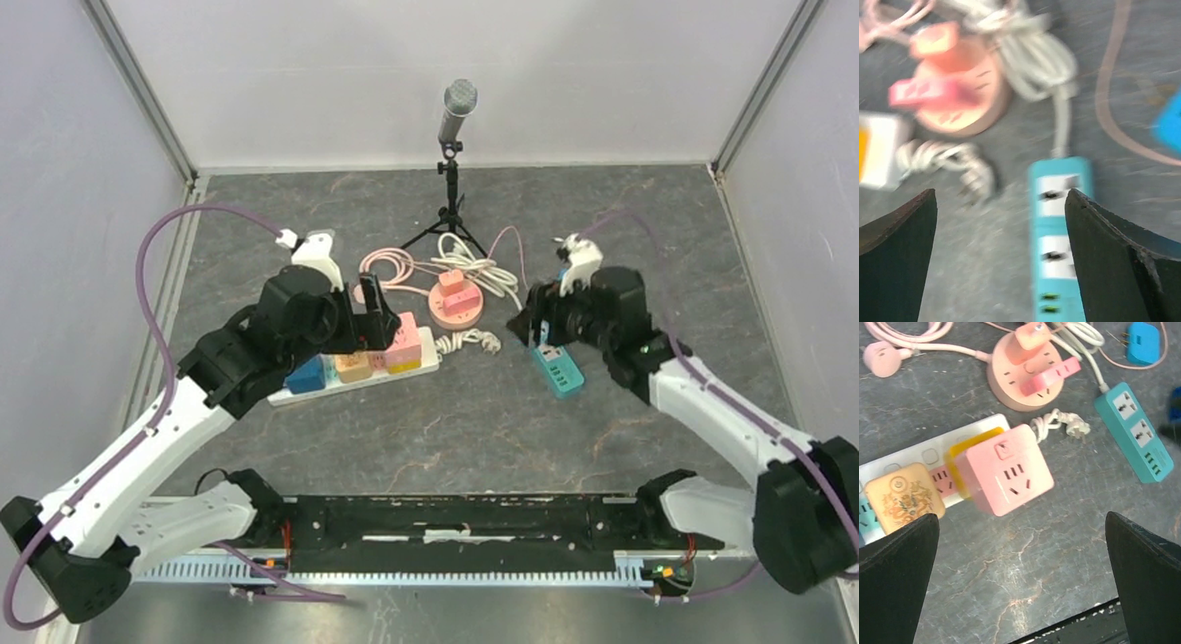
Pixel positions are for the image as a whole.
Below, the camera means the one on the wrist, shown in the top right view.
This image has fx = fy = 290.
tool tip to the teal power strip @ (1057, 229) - 107 millimeters
